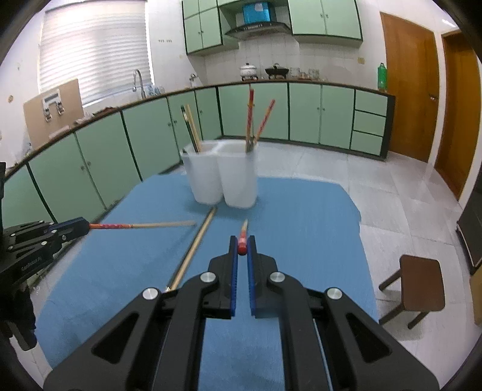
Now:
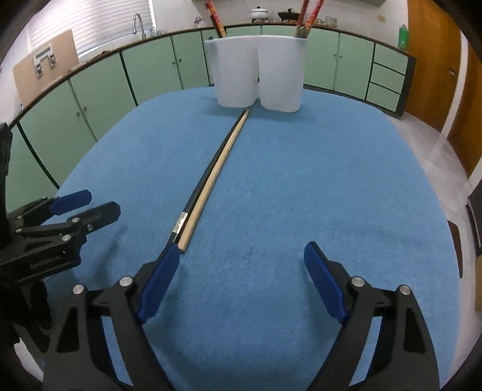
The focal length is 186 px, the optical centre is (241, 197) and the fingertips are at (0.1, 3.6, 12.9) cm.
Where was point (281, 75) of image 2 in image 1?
[236, 182]
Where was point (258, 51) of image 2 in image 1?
[219, 165]
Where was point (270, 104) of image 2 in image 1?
[231, 202]
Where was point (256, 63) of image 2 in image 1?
[218, 172]
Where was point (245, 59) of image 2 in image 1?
[211, 170]
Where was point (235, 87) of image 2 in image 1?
[205, 189]
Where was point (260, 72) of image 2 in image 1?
[221, 179]
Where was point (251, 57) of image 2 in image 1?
[214, 169]
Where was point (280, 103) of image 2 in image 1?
[238, 202]
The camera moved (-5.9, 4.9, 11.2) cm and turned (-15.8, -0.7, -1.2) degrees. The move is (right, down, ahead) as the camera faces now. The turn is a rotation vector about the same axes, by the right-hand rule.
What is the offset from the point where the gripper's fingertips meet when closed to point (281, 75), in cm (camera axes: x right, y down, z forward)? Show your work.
In image 1: (236, 182)
Lens distortion: too large to triangulate
Depth by eye: about 21.1 cm
Right of the camera: about 5.5 cm
Down from the camera: about -16.9 cm
From the fingertips = (right, down, depth) - fingertips = (5.5, -16.9, 21.1) - (0.1, 3.6, 12.9) = (5.4, -20.5, 8.2) cm
Between the fingers? no
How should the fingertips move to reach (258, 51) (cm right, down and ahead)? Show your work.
In image 1: (219, 165)
Lens distortion: too large to triangulate
Depth by eye: about 19.3 cm
Right of the camera: about 2.3 cm
Down from the camera: about -19.7 cm
From the fingertips = (right, down, depth) - fingertips = (2.3, -19.7, 19.3) - (0.1, 3.6, 12.9) = (2.2, -23.3, 6.4) cm
Between the fingers? no
